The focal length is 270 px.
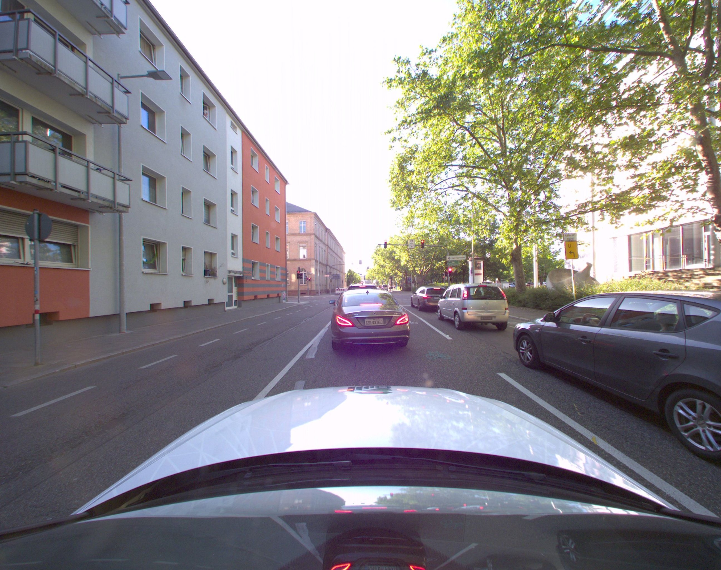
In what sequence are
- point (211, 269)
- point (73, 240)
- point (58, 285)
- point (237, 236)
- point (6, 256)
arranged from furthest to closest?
1. point (237, 236)
2. point (211, 269)
3. point (73, 240)
4. point (58, 285)
5. point (6, 256)

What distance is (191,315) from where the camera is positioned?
43.1ft

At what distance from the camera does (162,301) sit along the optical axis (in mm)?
11103

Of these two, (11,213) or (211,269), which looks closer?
(11,213)

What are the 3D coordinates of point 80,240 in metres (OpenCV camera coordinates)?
(-8.72, -1.28, 8.27)

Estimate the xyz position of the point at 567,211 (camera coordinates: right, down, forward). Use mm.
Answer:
(10926, -3834, 14566)

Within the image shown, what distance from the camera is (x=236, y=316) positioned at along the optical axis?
14212 millimetres

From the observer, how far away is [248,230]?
1919cm

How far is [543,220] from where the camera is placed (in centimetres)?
2023

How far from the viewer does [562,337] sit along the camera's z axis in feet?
13.4

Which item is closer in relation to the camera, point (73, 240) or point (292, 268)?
point (73, 240)

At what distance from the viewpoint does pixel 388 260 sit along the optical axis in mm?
73178

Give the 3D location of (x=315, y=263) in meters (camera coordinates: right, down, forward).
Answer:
(-8.39, -3.29, 44.82)

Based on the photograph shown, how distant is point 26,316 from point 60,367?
2.61 meters

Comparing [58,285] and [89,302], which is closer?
[58,285]

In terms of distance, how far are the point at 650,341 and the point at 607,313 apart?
72 cm

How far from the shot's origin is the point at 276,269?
81.5 ft

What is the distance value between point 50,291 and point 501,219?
19.5 m

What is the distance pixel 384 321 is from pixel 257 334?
17.4ft

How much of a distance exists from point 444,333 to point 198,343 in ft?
24.6

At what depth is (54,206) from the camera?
734 centimetres

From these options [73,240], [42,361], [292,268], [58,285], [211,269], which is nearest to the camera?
[42,361]

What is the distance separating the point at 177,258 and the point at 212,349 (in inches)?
286
